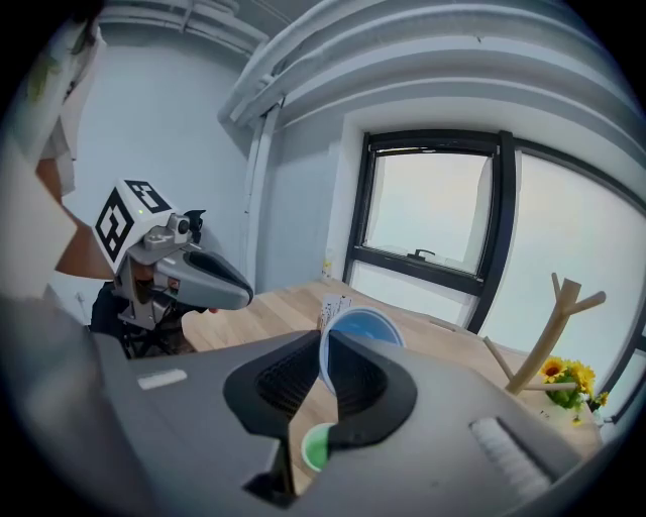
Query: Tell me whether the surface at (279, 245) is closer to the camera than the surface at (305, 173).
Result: No
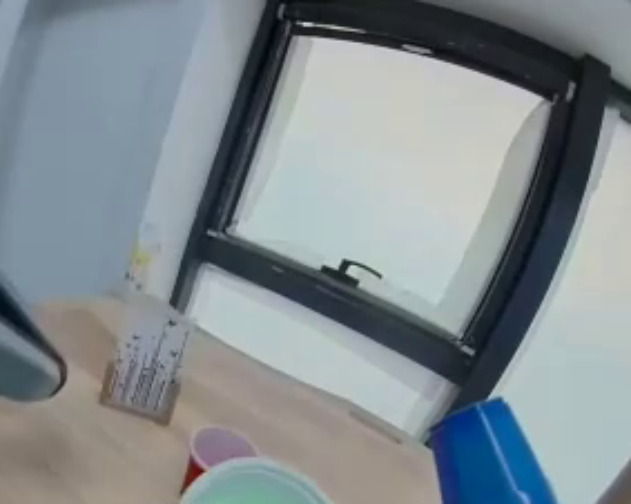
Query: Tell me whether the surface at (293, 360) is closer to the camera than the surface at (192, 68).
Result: No
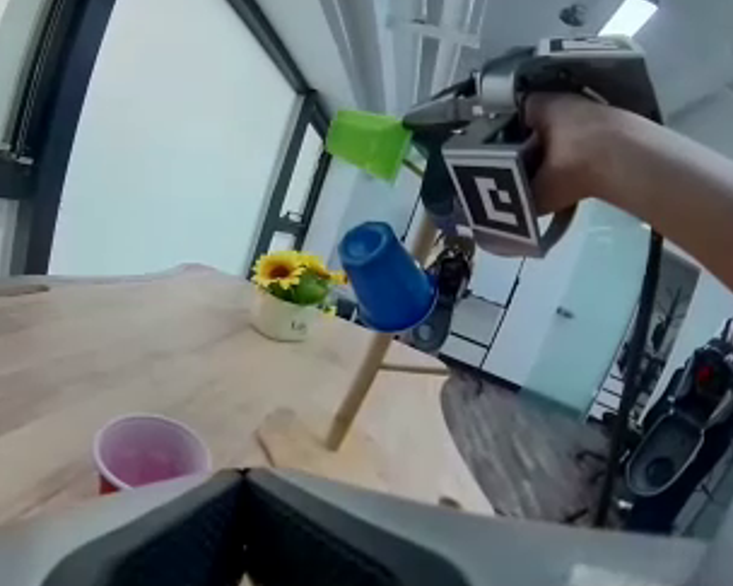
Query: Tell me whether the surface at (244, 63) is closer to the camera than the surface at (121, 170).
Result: No
